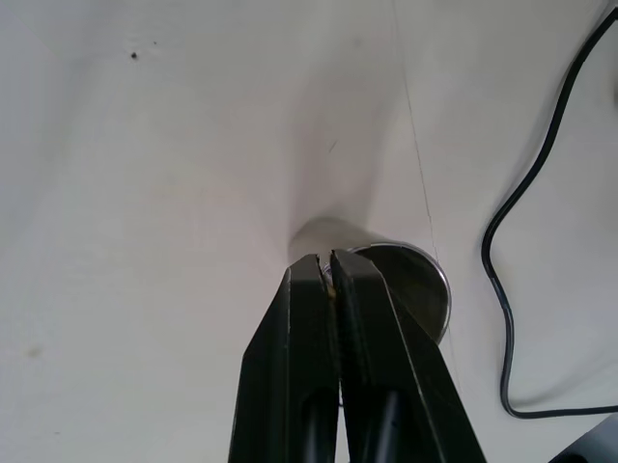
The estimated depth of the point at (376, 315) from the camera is 2.6 in.
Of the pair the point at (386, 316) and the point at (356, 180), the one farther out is the point at (356, 180).
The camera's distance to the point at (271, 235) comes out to 9.1 in.
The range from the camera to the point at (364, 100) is 9.1 in.
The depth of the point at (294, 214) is 9.2 in.
